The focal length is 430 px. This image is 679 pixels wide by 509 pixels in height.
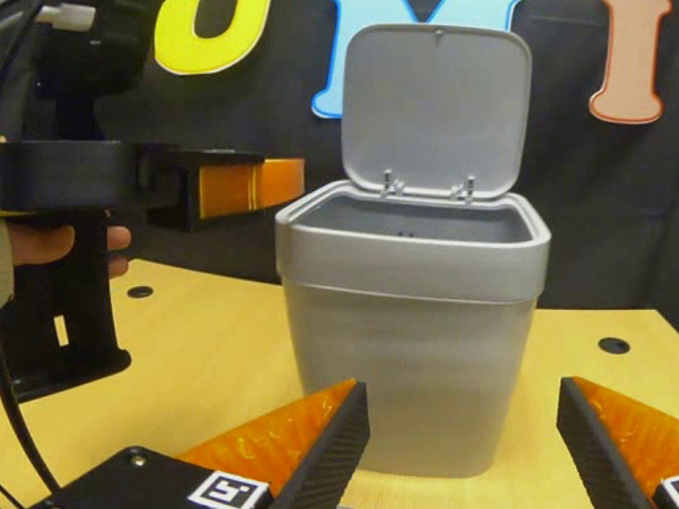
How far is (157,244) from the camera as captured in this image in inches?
33.87

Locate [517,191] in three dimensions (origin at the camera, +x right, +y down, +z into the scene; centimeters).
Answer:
(29.1, -11.6, 63.6)

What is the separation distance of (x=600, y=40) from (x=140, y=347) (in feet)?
2.93

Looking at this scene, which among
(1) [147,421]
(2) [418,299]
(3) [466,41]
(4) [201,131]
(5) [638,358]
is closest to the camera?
(2) [418,299]

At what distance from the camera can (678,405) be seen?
36.1 centimetres

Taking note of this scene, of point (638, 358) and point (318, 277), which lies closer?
point (318, 277)

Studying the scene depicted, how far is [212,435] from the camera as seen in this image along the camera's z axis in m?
0.40

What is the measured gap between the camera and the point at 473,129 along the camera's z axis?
38.7 cm

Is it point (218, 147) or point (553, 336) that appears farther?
point (218, 147)

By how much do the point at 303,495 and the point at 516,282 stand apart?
0.654ft

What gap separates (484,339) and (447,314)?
0.112ft

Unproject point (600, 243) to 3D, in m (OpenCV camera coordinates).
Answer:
(0.455, -0.013, 0.633)

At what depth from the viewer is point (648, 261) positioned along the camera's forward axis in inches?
24.46

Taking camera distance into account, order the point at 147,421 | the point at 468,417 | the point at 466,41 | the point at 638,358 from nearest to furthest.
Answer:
the point at 468,417 < the point at 466,41 < the point at 147,421 < the point at 638,358

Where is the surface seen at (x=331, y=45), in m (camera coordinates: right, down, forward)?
(-0.034, -0.390, 0.624)

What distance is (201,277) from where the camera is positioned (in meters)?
0.79

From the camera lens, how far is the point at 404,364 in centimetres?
29.0

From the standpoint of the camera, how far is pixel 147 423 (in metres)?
0.40

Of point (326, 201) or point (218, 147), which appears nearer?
point (326, 201)

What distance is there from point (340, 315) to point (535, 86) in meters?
0.54

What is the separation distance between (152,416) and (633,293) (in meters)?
0.82

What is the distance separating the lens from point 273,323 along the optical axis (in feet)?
2.06

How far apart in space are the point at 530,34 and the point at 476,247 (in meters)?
0.53
